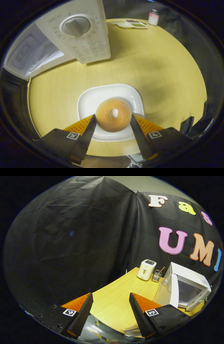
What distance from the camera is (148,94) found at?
0.174 m

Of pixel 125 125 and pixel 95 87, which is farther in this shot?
pixel 95 87

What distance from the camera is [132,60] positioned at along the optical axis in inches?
8.10

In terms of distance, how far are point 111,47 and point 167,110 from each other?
28.5 cm

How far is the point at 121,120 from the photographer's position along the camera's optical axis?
12.2 cm

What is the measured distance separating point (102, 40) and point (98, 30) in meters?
0.031

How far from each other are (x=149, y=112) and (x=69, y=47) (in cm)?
26.2

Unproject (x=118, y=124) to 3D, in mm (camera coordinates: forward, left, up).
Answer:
(120, -12, -84)

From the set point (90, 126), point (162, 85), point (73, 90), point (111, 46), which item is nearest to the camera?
point (90, 126)

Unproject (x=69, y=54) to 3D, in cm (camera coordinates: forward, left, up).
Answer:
(18.5, 13.0, 10.3)

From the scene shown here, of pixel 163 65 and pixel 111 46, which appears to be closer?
pixel 163 65

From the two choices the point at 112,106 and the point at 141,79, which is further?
the point at 141,79

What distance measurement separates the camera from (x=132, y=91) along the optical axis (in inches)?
6.93

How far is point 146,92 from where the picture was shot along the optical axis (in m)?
0.177

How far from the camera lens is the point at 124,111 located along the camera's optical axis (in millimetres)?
131

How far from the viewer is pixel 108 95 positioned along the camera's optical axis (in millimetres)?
182

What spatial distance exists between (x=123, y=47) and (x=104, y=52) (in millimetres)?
91

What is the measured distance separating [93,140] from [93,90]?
171 millimetres

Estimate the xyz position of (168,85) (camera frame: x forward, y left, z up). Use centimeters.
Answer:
(17.2, -16.5, -0.4)

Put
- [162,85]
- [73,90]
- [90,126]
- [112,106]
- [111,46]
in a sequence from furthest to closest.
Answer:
[111,46], [73,90], [162,85], [112,106], [90,126]

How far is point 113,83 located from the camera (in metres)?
0.192

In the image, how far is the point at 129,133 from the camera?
14.3cm

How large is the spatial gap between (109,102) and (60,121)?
204 millimetres
